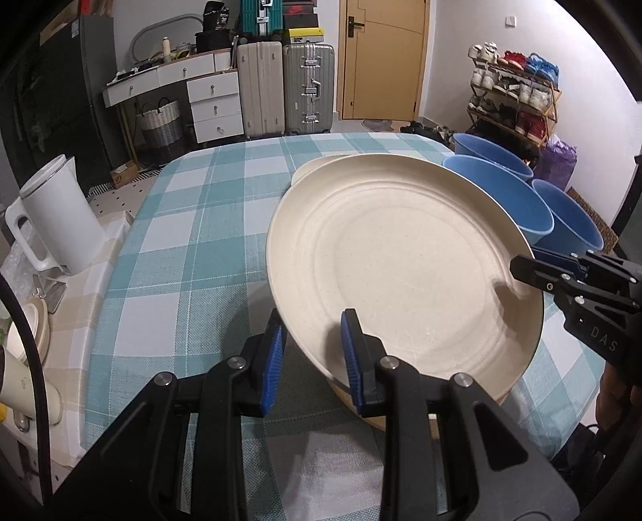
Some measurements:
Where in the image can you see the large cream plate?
405,273
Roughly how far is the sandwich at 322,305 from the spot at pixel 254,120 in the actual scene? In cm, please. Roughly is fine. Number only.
not visible
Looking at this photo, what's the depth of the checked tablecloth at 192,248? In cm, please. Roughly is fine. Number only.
32
